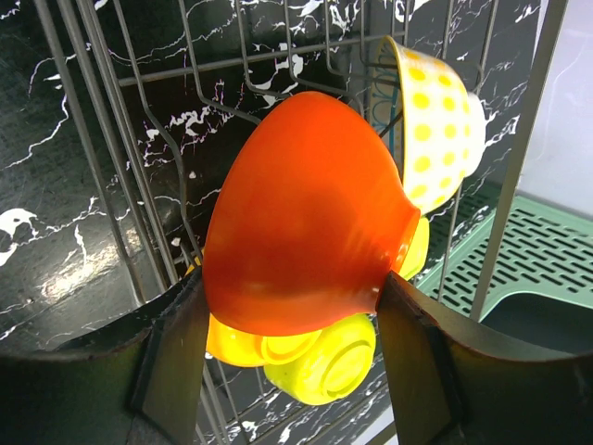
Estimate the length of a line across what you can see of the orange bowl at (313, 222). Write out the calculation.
True span: about 9.1 cm
Opposite edges: (269, 334), (355, 113)
Span in the image = sqrt((355 - 269)^2 + (334 - 113)^2) = 237 px
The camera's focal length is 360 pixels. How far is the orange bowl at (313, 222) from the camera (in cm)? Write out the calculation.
Distance = focal length * true span / span in the image = 360 * 9.1 / 237 = 13.8 cm
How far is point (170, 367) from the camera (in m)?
0.090
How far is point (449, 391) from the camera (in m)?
0.073
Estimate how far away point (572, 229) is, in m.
0.467
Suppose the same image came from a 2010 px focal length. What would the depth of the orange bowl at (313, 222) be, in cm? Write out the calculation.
Distance = focal length * true span / span in the image = 2010 * 9.1 / 237 = 77.2 cm
